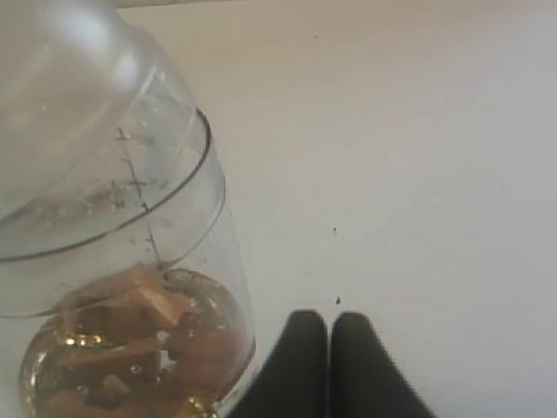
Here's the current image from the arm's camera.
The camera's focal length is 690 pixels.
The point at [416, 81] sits 54.4 centimeters from the camera.
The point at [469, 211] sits 40.7 centimeters from the camera.
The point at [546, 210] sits 39.9 centimeters from the camera.
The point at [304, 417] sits 8.4 centimeters from the camera.
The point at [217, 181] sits 43.8 centimeters from the camera.
